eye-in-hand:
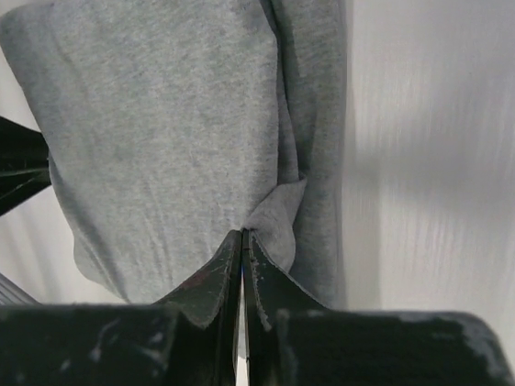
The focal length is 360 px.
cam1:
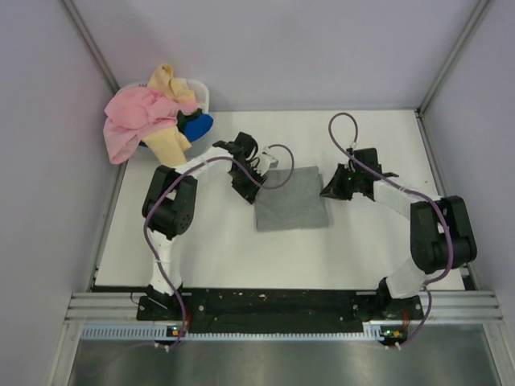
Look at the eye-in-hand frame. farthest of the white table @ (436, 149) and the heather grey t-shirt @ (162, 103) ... the heather grey t-shirt
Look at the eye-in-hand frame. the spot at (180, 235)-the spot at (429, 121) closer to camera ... the spot at (429, 121)
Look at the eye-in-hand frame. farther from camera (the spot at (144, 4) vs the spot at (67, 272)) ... the spot at (67, 272)
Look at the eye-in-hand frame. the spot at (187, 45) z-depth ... 17.1 centimetres
